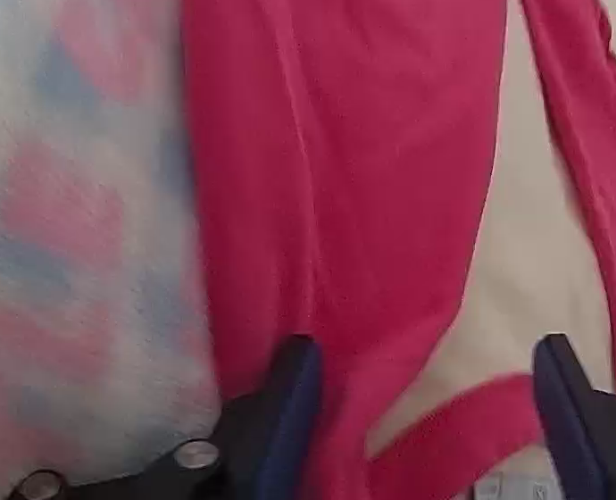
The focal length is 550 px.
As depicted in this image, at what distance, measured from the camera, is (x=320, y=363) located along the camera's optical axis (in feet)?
0.365

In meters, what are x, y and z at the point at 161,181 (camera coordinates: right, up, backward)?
(-0.029, 0.013, -0.105)

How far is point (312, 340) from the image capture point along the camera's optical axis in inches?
4.30

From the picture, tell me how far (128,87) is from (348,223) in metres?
0.059

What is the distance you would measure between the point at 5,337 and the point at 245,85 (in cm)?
6.9

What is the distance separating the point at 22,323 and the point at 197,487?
0.124 ft

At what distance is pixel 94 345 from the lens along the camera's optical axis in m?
0.090

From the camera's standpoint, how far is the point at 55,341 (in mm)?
85

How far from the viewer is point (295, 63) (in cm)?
12.4

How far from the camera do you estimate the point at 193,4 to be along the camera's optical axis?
0.363 feet

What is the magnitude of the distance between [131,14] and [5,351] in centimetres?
6.9

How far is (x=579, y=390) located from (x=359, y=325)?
5.2 cm

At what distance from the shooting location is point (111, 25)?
0.099 m

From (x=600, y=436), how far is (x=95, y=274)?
9.0 centimetres

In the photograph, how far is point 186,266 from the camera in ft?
0.350

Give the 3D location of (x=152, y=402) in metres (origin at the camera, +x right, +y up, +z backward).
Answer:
(-0.030, -0.028, -0.097)

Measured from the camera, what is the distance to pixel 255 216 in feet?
0.363

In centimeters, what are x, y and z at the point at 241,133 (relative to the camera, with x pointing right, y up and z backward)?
(-1.4, 2.4, -11.1)
